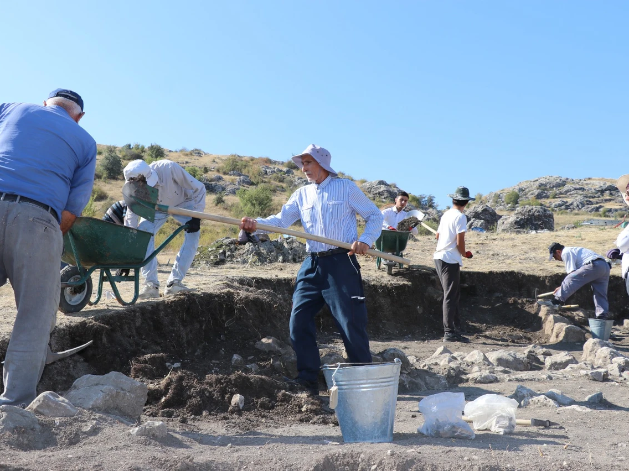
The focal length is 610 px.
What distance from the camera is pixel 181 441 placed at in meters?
3.19

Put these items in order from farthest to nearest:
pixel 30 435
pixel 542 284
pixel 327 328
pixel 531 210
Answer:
pixel 531 210
pixel 542 284
pixel 327 328
pixel 30 435

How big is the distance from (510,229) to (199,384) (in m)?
20.9

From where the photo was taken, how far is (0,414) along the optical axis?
2.86 m

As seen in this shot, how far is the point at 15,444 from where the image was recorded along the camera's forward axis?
278 centimetres

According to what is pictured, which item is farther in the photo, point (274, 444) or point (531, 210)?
point (531, 210)

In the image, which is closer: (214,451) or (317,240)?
(214,451)

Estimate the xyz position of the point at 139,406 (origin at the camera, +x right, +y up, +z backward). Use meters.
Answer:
(-1.04, -1.01, -3.59)

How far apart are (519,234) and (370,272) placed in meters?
8.87

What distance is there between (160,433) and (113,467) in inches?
20.1

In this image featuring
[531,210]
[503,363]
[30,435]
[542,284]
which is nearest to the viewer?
[30,435]

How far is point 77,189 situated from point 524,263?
9935 millimetres

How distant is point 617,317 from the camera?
34.7ft

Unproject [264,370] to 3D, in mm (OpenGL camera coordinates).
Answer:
(-442, -1206, -5407)

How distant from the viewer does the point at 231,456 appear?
9.84 ft

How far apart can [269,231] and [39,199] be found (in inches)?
73.8

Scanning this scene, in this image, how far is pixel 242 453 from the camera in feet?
10.2

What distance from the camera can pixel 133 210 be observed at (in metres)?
5.21

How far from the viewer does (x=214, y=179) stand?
36.2 meters

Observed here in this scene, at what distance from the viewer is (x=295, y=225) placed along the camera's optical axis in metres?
23.4

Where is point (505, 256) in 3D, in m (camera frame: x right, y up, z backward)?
(4.09, -0.45, -13.06)

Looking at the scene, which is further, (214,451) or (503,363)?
(503,363)

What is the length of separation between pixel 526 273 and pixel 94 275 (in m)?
7.19
